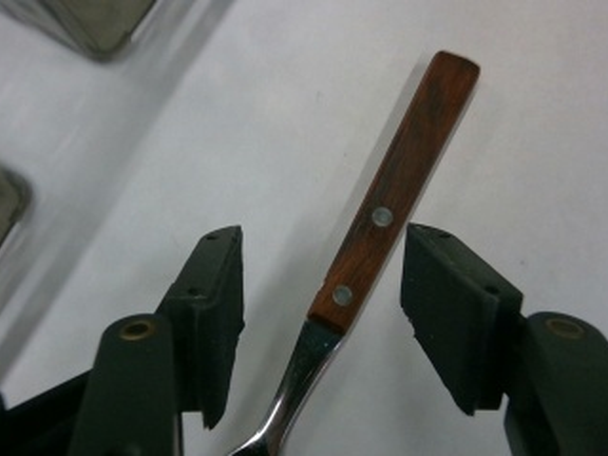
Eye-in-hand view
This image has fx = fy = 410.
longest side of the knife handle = 9.6 cm
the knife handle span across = 1.5 cm
